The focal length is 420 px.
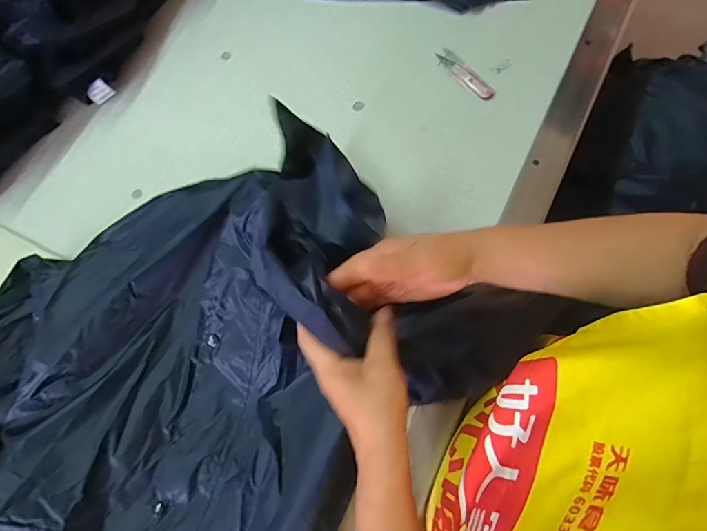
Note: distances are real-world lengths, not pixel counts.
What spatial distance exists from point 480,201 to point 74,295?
48.2cm

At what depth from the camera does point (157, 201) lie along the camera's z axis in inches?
19.92

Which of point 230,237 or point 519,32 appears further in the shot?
point 519,32

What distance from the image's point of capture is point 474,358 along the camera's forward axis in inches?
15.69

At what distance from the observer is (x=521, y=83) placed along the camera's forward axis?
56.4cm

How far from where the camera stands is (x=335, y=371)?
0.34 meters

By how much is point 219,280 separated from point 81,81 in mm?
392

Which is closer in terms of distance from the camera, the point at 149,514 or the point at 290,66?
the point at 149,514

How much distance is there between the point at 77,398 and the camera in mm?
482

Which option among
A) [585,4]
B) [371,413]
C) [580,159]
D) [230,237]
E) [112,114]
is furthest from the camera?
[580,159]

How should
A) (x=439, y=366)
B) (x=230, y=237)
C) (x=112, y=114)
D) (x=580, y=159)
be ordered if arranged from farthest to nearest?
(x=580, y=159) → (x=112, y=114) → (x=230, y=237) → (x=439, y=366)

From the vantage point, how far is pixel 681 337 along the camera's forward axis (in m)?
0.22

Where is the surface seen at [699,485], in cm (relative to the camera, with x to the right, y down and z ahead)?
(14.9, 9.5, 17.6)

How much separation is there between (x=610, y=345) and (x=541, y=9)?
0.54m

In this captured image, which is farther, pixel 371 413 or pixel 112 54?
pixel 112 54

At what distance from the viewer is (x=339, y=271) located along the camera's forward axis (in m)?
0.33

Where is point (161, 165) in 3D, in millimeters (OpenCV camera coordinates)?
(-269, -140, 608)

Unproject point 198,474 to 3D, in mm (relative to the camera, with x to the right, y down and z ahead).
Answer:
(-170, 231, 482)

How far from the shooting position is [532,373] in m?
0.29

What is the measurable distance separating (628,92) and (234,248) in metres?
0.85

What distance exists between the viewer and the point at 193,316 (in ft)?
1.63

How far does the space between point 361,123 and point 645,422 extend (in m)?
0.48

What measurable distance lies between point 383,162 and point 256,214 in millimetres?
216
